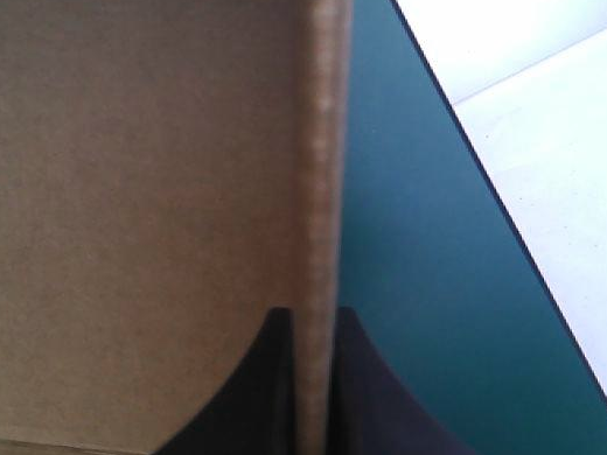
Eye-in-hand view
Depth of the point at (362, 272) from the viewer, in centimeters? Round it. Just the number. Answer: 25
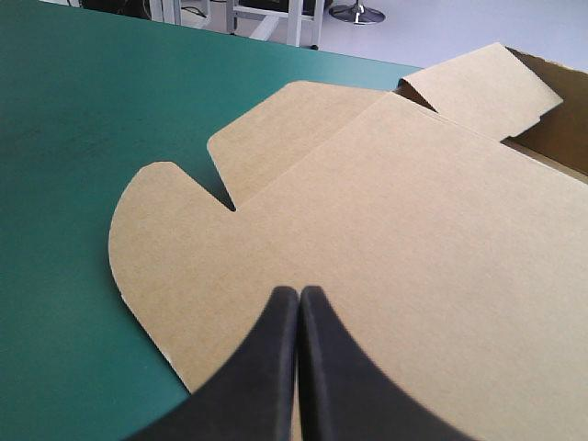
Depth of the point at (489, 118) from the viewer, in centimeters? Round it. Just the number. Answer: 43
